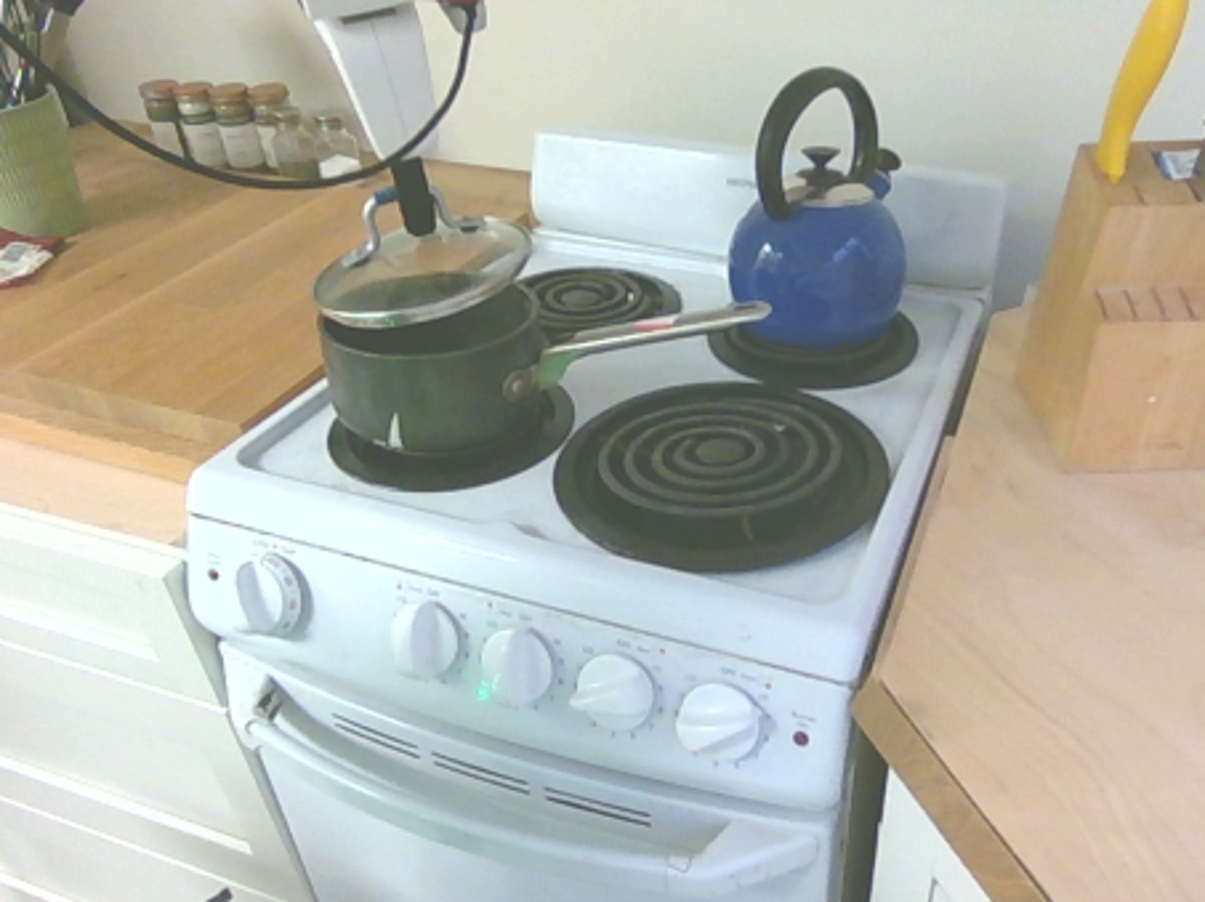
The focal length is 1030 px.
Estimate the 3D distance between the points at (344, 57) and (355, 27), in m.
0.017
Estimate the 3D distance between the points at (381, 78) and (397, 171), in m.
0.121
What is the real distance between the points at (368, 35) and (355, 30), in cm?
0.7
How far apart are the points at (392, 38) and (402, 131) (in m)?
0.048
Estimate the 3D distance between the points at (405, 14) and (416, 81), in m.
0.034
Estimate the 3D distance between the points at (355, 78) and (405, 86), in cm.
2.6
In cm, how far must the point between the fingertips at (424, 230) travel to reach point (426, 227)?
1.0
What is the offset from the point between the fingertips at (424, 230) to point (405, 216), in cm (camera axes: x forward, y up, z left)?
-2.2, 0.4, 0.7
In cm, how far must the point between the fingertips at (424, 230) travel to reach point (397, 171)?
5.6
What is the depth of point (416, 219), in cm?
70.3
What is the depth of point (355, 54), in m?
0.545
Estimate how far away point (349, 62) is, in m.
0.546
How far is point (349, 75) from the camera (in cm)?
54.8
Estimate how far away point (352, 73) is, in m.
0.548
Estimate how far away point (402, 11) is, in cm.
55.3
